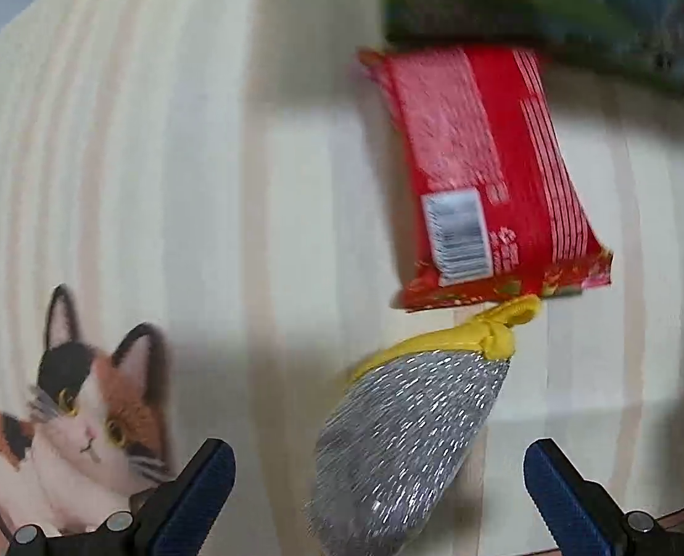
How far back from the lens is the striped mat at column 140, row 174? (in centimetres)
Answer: about 15.8 centimetres
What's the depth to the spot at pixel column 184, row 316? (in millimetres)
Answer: about 151 millimetres
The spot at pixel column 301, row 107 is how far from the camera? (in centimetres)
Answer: about 15.0 centimetres
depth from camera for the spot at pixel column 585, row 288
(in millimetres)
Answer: about 134 millimetres
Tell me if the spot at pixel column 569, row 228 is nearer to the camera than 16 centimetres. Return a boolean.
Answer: true
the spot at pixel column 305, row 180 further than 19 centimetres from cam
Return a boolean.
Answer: false
